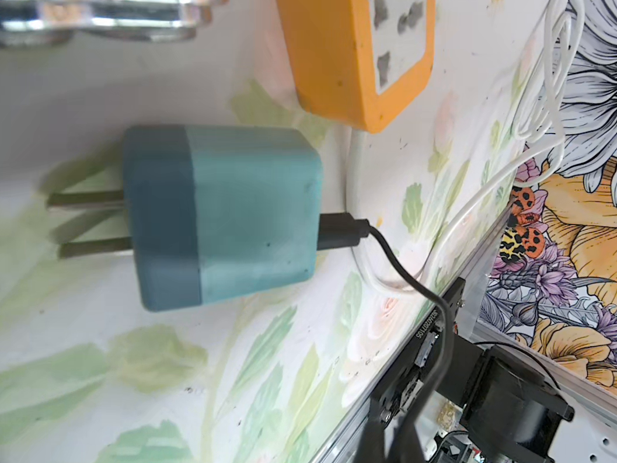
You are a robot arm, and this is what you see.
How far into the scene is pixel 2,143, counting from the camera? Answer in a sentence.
Its depth is about 9.5 cm.

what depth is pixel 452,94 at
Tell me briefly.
Somewhere near 24.9 cm.

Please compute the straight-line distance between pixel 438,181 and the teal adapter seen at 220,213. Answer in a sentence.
My estimate is 22.4 cm.

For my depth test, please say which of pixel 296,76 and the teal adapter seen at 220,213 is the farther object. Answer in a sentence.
I think pixel 296,76.

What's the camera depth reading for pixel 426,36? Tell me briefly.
14.0 cm from the camera.

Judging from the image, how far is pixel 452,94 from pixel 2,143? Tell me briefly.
roughly 23.1 cm

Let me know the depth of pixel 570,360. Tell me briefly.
65.7 cm.

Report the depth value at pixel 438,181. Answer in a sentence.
It's roughly 29.0 cm from the lens.

